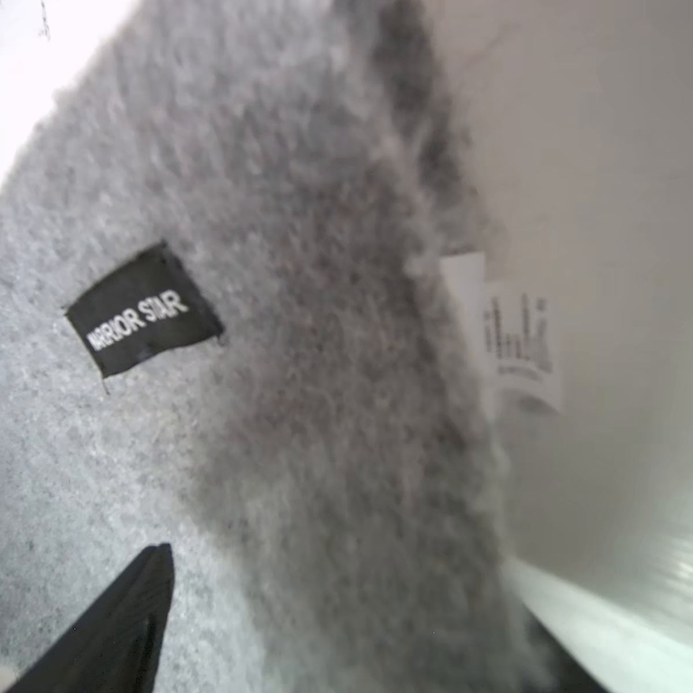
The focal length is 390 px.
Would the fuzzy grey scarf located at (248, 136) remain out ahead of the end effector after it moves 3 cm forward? No.
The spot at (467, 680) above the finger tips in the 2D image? No.
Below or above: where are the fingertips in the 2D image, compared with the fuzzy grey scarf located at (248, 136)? Below.
